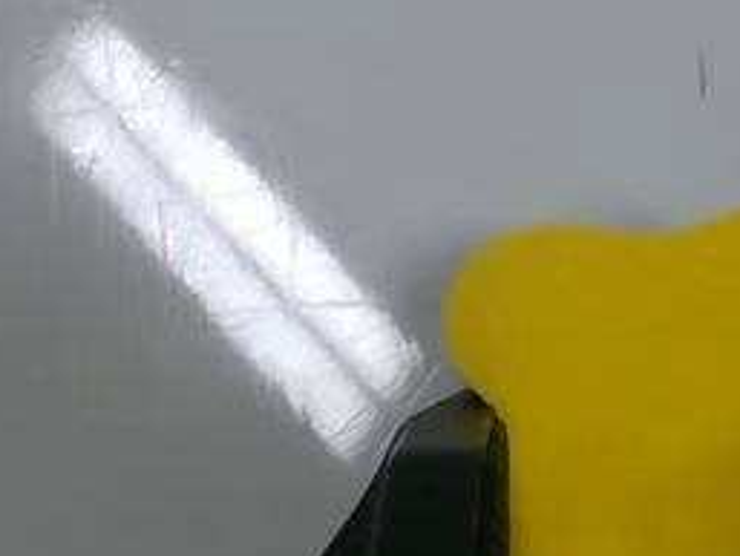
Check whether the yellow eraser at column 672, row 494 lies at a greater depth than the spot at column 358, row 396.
No.
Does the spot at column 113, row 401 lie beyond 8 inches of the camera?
No.
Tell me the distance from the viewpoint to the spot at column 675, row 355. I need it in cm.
8.9 centimetres.
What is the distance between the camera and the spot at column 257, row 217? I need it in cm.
12.0 centimetres.
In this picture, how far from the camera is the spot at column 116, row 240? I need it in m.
0.120 metres.
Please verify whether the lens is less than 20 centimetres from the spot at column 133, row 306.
Yes.
